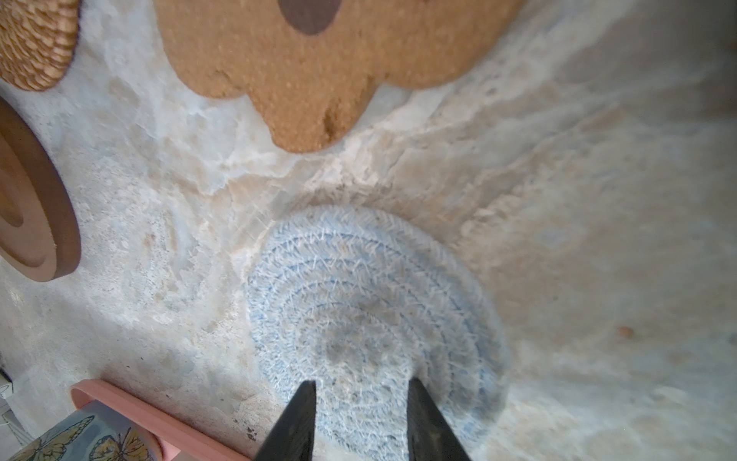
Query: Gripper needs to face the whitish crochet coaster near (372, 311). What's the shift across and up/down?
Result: In the plane perpendicular to the gripper's axis, the tool must move to align with the whitish crochet coaster near (372, 311) by 0.7 centimetres to the right and 2.9 centimetres up.
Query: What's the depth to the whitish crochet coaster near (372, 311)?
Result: The whitish crochet coaster near (372, 311) has a depth from the camera of 8.9 centimetres.
